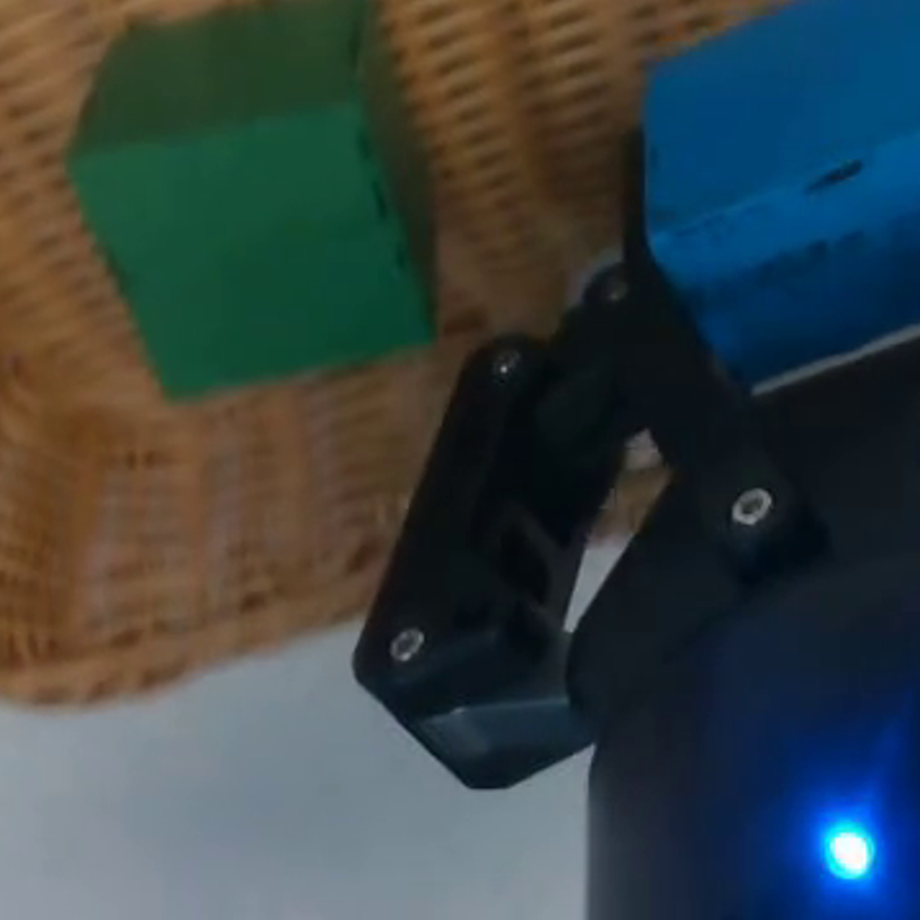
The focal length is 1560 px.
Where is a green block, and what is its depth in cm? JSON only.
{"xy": [245, 168], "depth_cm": 25.7}
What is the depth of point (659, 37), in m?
0.309
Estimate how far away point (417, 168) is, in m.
0.298
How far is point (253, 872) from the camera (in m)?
0.453
